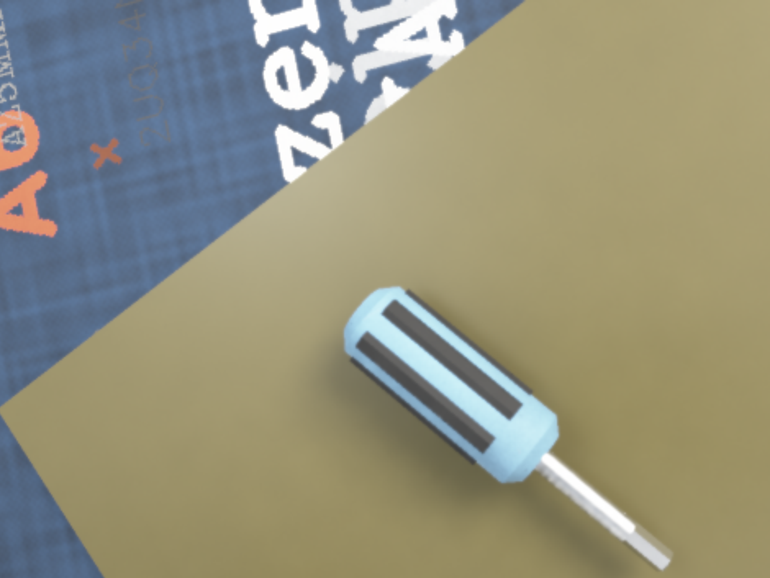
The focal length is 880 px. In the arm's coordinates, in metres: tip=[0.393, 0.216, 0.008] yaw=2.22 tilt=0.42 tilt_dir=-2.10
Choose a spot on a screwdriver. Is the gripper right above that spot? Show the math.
Screwdriver: pixel (475, 405)
Spot straight below the gripper: (516, 422)
Offset right in the picture ≈ -0.008 m
Offset up in the picture ≈ 0.003 m
Picture right, in the arm's axes = (cos(yaw), sin(yaw)) = (cos(2.22), sin(2.22)) = (-0.605, 0.797)
Picture up, in the arm's axes = (-sin(yaw), cos(yaw)) = (-0.797, -0.605)
Move = offset right × picture right + offset up × picture up = -0.008 × (-0.605, 0.797) + 0.003 × (-0.797, -0.605) = (0.002, -0.008) m
Target = tip + move = (0.393, 0.216) + (0.002, -0.008) = (0.395, 0.208) m
Length of the move = √(0.002² + (-0.008)²) = 0.008 m
Lined up (within 0.02 m)? 0.008 < 0.02, so yes
